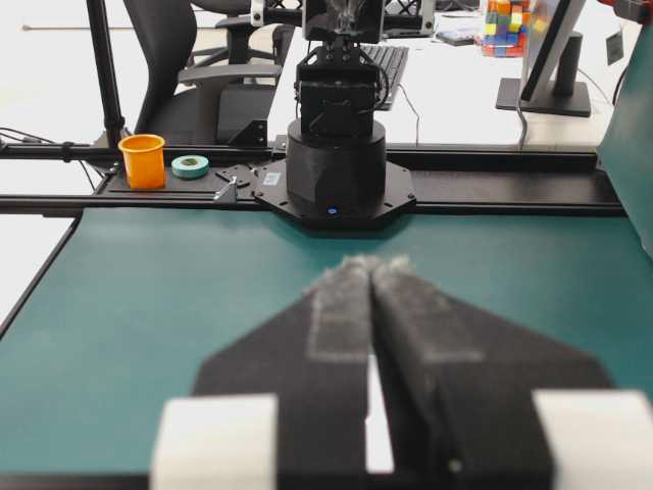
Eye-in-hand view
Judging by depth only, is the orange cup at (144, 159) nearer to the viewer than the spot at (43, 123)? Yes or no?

yes

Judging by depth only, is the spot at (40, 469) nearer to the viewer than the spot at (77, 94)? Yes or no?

yes

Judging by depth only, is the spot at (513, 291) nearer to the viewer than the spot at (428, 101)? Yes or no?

yes

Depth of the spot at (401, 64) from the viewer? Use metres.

1.41 metres

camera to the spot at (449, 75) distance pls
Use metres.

1.36 metres

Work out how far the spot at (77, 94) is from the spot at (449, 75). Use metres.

1.85 metres

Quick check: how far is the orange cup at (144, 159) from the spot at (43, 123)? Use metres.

1.80 metres

